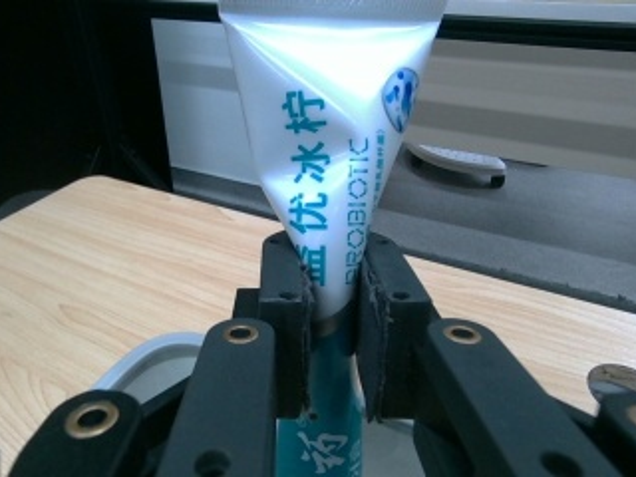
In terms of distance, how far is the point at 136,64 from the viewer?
52.15 inches

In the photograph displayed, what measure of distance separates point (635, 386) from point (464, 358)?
298mm

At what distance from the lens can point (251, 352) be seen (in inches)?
2.60

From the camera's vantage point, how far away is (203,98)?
4.929 feet

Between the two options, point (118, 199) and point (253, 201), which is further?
point (253, 201)

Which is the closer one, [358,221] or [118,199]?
[358,221]

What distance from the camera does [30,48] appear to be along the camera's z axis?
47.06 inches

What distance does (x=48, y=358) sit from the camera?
283mm

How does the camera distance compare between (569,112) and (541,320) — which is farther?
(569,112)

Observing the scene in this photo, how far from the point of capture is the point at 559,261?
1.395m

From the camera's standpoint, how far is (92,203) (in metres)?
0.455

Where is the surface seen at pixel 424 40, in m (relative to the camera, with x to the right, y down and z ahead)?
(0.019, -0.035, 0.078)

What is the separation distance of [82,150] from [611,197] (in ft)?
6.494

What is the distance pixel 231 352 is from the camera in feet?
0.216

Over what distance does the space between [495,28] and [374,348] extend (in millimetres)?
917

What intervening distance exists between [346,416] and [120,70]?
1454mm

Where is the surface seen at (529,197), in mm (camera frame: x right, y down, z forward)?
(813, -157, 1725)
